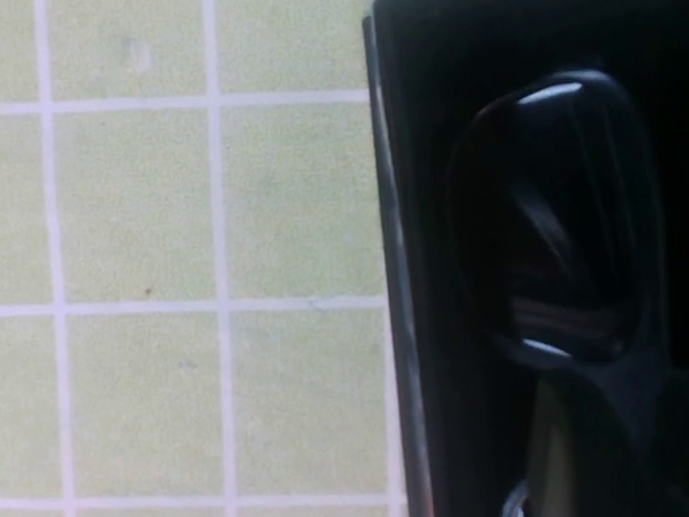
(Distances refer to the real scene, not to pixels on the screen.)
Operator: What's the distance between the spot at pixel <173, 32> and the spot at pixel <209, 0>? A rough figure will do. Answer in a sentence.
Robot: Going straight from the spot at pixel <173, 32> to the spot at pixel <209, 0> covers 0.01 m.
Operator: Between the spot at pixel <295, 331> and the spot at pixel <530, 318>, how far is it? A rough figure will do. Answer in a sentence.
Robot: The actual distance between the spot at pixel <530, 318> and the spot at pixel <295, 331> is close to 0.06 m.
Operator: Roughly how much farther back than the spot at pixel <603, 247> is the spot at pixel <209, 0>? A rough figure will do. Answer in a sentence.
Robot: Seen from the camera, the spot at pixel <209, 0> lies further off than the spot at pixel <603, 247> by about 0.04 m.
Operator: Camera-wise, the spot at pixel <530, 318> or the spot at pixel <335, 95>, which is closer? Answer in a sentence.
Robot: In this photo, of the spot at pixel <530, 318> and the spot at pixel <335, 95>, the one closer to the camera is the spot at pixel <530, 318>.
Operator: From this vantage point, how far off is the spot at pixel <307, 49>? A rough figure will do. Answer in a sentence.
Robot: Relative to the camera, the spot at pixel <307, 49> sits at a depth of 0.20 m.
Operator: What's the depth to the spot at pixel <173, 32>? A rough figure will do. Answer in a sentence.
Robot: In this image, the depth of the spot at pixel <173, 32> is roughly 0.20 m.
